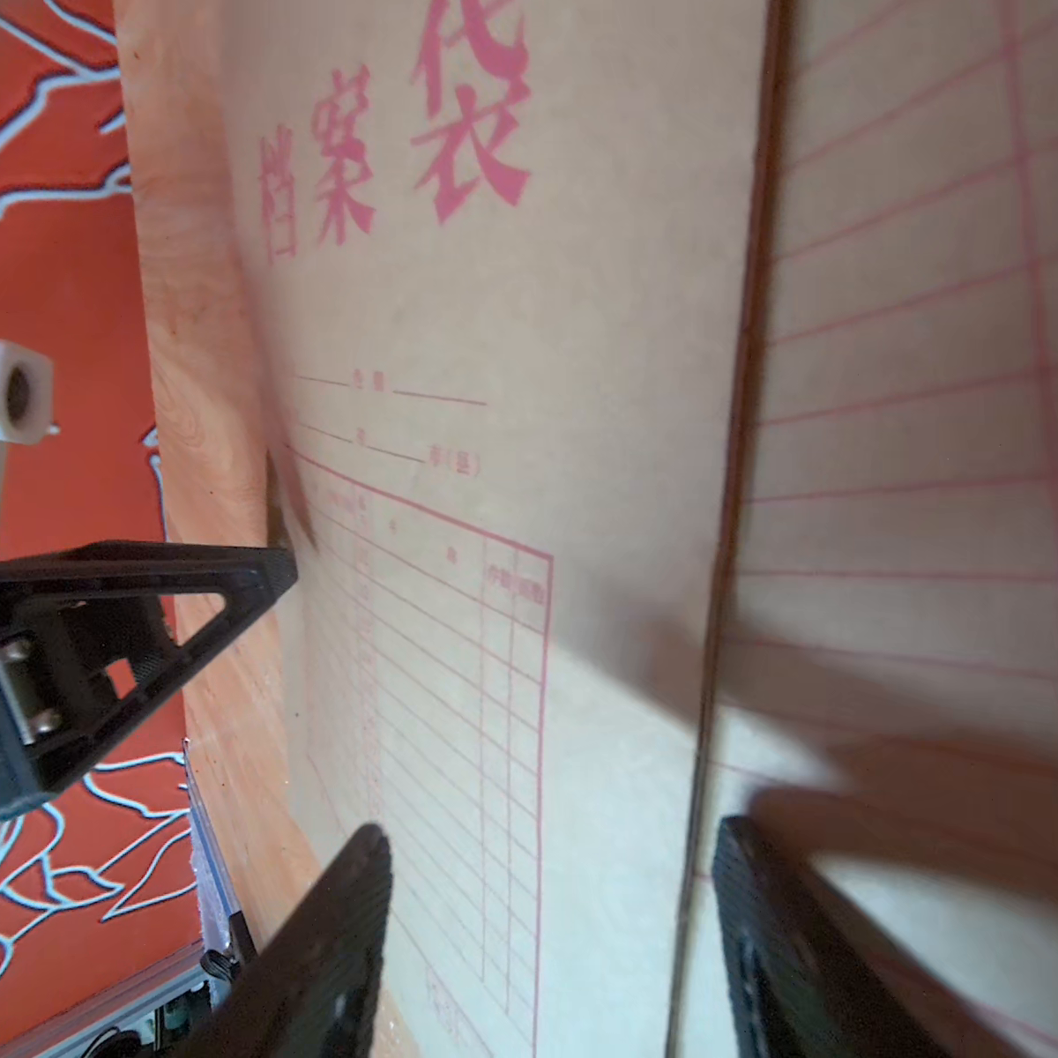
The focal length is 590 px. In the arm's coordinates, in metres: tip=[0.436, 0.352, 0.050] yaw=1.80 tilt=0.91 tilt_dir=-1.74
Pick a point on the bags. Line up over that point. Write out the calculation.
Bags: pixel (697, 825)
Where the gripper would land: (636, 806)
Gap right in the picture ≈ 0.013 m
Gap up in the picture ≈ 0.002 m
Picture right, in the arm's axes = (cos(yaw), sin(yaw)) = (cos(1.80), sin(1.80)) = (-0.227, 0.974)
Picture up, in the arm's axes = (-sin(yaw), cos(yaw)) = (-0.974, -0.227)
Move = gap right × picture right + gap up × picture up = 0.013 × (-0.227, 0.974) + 0.002 × (-0.974, -0.227) = (-0.005, 0.012) m
Goal = tip + move = (0.436, 0.352) + (-0.005, 0.012) = (0.431, 0.364) m
Length of the move = √((-0.005)² + 0.012²) = 0.013 m
Lined up already (within 0.02 m)? 0.013 < 0.02, so yes
